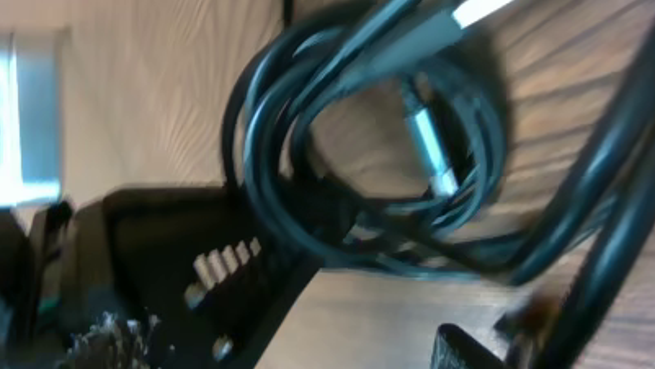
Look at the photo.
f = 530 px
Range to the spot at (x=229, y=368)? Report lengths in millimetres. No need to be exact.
164 millimetres.
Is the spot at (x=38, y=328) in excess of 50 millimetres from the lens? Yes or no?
Yes.
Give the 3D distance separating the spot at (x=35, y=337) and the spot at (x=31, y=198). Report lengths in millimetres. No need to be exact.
32 millimetres.
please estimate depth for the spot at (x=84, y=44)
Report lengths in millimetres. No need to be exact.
731 millimetres.
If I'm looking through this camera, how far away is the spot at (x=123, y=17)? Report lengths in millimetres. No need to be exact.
485 millimetres.
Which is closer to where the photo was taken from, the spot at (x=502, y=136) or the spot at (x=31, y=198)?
The spot at (x=31, y=198).
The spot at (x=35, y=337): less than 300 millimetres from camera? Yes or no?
Yes.
